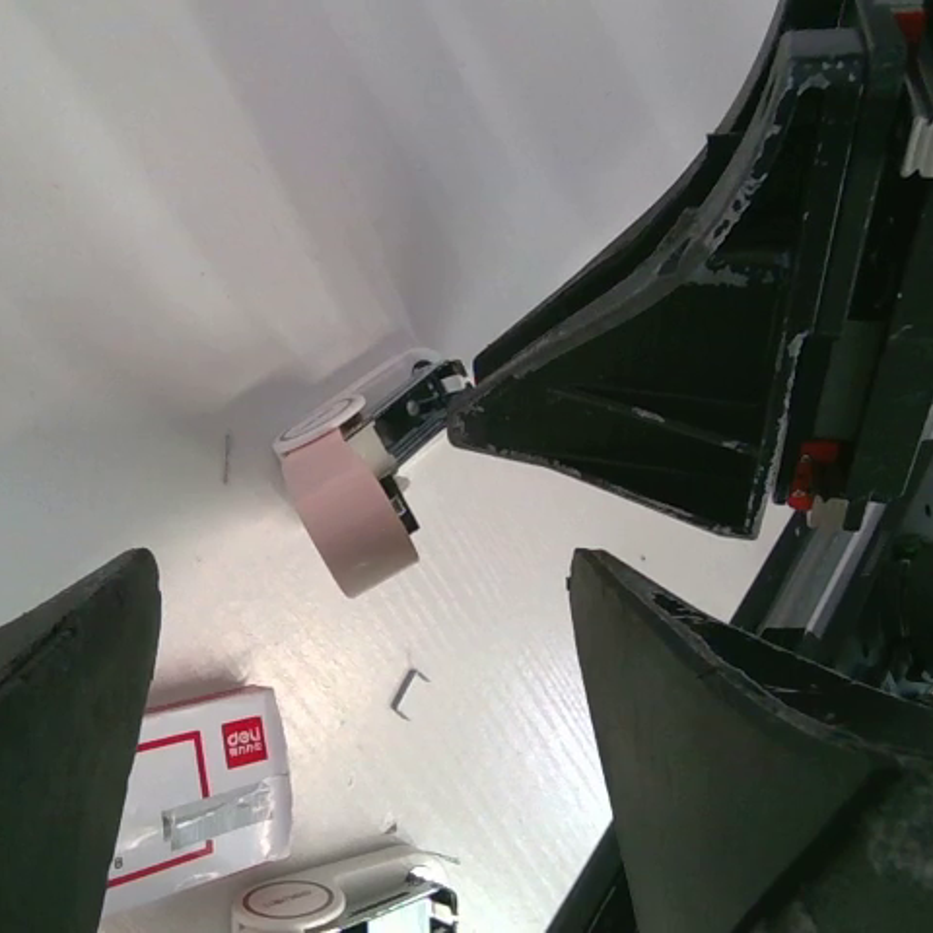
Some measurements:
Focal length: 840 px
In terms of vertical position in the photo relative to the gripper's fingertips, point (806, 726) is further down.
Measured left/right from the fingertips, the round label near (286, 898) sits 1.9 cm left.
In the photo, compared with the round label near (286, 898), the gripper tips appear higher.
